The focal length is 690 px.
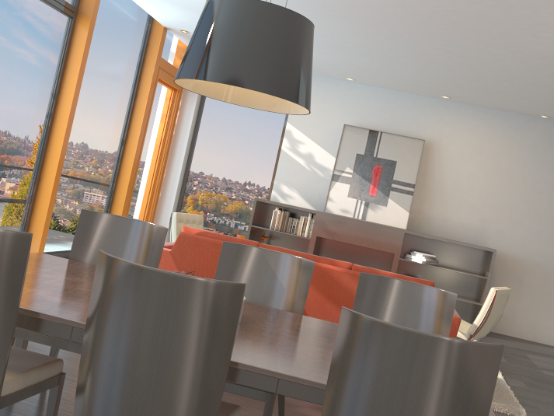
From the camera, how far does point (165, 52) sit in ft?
32.1

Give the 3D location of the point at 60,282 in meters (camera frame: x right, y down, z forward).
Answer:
(-0.88, 0.30, 2.86)

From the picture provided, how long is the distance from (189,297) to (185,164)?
28.8ft

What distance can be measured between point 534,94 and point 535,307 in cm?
316

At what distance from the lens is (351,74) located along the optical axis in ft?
31.5

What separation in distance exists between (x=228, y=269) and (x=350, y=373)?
5.27 feet

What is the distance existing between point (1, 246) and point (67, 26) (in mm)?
5675

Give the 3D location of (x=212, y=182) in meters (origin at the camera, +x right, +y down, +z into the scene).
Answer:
(-0.99, -0.40, 10.63)

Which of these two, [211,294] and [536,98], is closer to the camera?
[211,294]

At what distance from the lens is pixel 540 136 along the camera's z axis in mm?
9714

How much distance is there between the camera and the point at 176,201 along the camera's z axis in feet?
34.9

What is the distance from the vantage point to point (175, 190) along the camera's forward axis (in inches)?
414

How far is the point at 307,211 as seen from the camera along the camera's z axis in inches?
378

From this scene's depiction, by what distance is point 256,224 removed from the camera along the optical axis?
1002 centimetres

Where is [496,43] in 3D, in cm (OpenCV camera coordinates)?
(213, -160, 655)

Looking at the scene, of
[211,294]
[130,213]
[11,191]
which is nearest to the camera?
[211,294]

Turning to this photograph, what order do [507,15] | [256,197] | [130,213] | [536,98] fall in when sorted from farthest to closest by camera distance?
[256,197], [130,213], [536,98], [507,15]

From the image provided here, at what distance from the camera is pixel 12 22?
6340 mm

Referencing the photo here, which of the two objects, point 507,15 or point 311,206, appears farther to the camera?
point 311,206

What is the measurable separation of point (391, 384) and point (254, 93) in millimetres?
1595

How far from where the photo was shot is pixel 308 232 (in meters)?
9.65

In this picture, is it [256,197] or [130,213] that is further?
[256,197]

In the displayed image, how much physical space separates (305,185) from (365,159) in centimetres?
100
